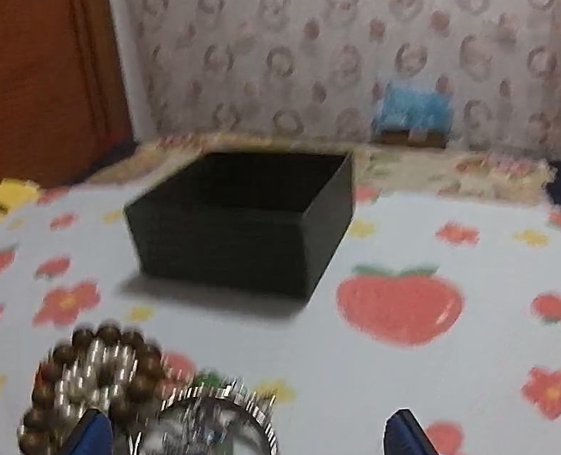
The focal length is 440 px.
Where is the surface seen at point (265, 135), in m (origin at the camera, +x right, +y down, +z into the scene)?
(-0.076, -0.485, 2.298)

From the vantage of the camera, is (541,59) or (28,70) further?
(541,59)

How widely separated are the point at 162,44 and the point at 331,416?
2.372 m

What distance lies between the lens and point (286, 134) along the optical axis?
7.437ft

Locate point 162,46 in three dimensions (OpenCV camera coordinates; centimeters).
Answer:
(-60.9, -100.3, 219.8)

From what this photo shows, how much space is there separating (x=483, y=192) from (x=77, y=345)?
1.129m

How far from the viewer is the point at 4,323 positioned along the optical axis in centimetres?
27.5

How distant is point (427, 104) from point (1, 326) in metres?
2.019

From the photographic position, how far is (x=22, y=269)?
348mm

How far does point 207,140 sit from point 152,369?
4.616ft

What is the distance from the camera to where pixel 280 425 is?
0.185 meters

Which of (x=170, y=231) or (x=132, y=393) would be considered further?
(x=170, y=231)

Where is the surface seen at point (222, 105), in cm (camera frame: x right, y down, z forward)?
(-29.9, -65.6, 228.5)

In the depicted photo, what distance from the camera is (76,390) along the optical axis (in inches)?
7.20

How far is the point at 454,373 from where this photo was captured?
0.203 m

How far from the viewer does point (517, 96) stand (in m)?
1.820

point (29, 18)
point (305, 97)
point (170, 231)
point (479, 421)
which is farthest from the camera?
point (305, 97)

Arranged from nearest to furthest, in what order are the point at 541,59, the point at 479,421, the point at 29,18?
the point at 479,421 → the point at 29,18 → the point at 541,59

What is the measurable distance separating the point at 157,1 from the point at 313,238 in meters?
2.294

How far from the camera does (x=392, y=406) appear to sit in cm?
19.0

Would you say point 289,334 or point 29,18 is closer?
point 289,334

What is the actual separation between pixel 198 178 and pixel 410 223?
0.178 m

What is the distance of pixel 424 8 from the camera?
181.7 centimetres
